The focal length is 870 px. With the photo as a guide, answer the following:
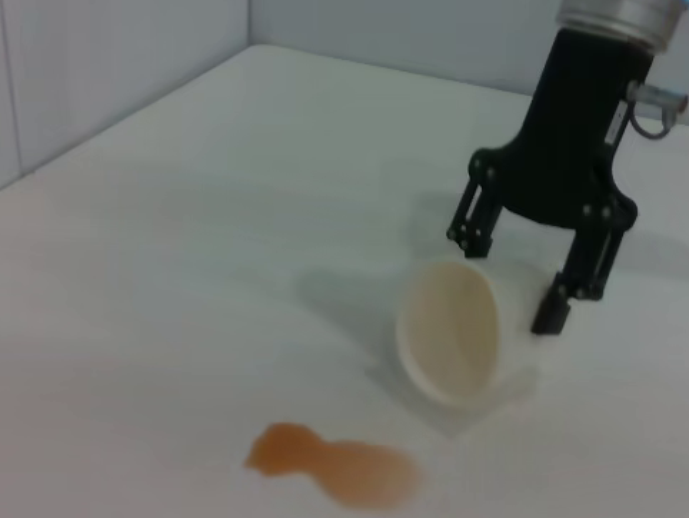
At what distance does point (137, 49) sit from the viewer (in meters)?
0.74

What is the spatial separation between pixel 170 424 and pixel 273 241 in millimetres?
191

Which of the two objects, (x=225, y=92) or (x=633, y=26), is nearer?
(x=633, y=26)

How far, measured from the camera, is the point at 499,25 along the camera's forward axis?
0.87 meters

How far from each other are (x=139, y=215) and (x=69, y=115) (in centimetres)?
12.5

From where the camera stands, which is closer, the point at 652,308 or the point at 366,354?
the point at 366,354

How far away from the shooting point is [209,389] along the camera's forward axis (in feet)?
1.50

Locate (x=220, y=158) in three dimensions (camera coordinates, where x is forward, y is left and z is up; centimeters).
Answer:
(70.1, 10.0, 8.1)

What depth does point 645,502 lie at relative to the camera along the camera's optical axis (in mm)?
418

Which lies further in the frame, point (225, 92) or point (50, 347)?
point (225, 92)

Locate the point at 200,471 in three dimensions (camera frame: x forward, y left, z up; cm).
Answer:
(40.8, 6.6, -9.8)

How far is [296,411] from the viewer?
449 millimetres

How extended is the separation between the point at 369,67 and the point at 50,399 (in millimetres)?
586

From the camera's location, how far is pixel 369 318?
1.727 feet

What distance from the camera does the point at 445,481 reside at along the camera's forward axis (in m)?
0.42

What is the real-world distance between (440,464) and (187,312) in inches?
7.03

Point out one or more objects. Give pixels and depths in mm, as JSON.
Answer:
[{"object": "white paper cup", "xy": [450, 331], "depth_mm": 463}]

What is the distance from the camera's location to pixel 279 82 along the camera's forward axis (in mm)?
865
